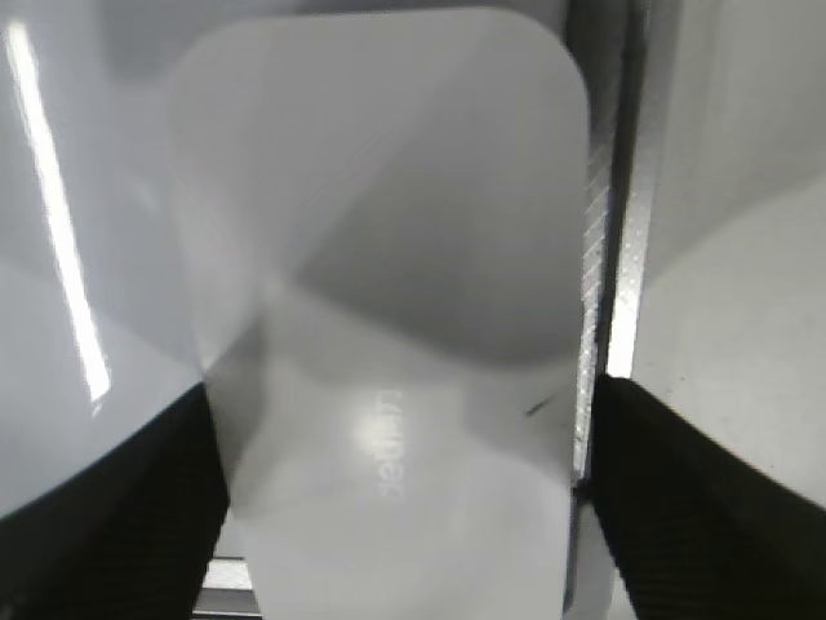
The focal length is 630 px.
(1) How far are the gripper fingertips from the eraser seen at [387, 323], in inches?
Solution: 1.1
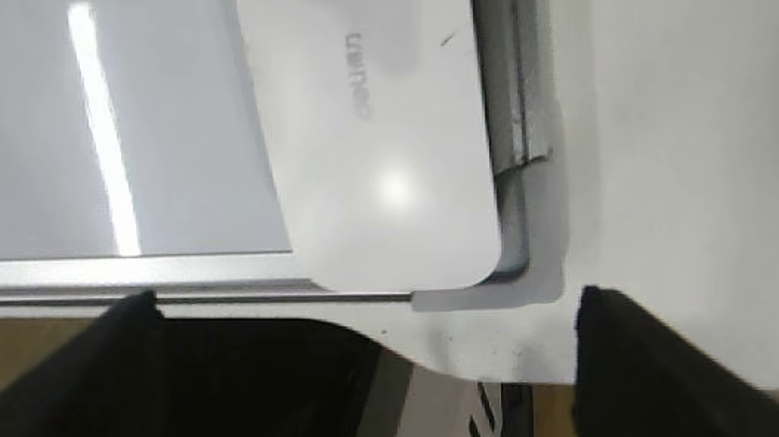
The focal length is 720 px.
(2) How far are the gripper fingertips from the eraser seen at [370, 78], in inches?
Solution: 3.7
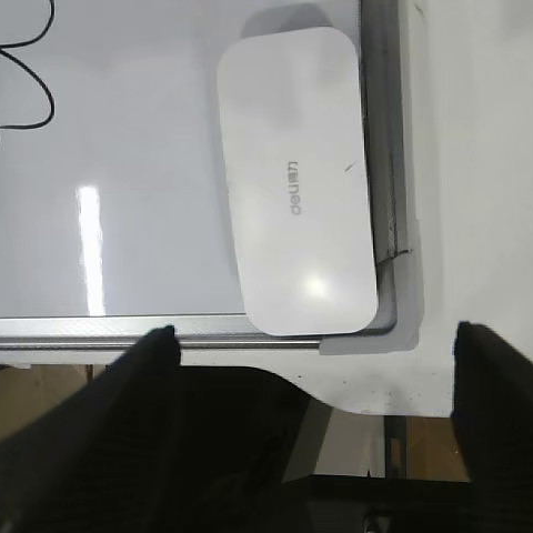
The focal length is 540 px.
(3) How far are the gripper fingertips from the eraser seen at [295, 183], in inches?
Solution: 5.2
